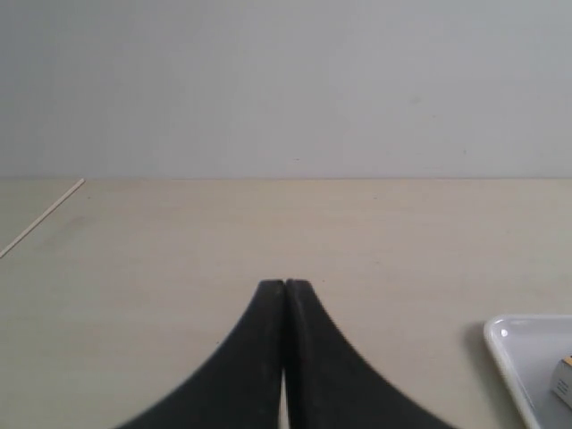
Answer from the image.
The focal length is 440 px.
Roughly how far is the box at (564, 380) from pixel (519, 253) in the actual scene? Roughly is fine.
19 cm
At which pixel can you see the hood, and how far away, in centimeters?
no hood visible
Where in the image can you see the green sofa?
no green sofa in this image
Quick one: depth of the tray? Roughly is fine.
37 cm
